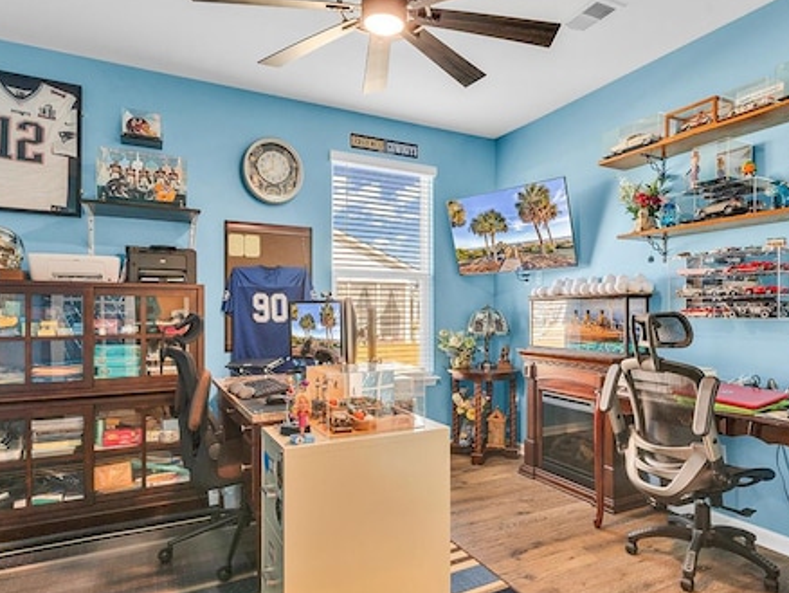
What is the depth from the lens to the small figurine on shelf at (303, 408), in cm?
211.9
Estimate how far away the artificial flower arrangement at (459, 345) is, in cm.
463.3
